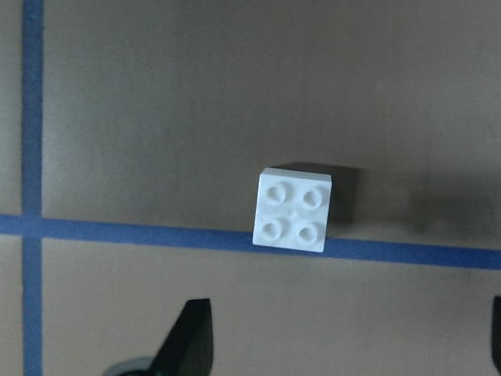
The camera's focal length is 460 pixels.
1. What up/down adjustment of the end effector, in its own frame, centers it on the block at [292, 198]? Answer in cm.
Up 2.7 centimetres.
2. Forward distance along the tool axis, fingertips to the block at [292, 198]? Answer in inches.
Approx. 1.7 inches.
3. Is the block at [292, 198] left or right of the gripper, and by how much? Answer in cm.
Left 2.4 centimetres.
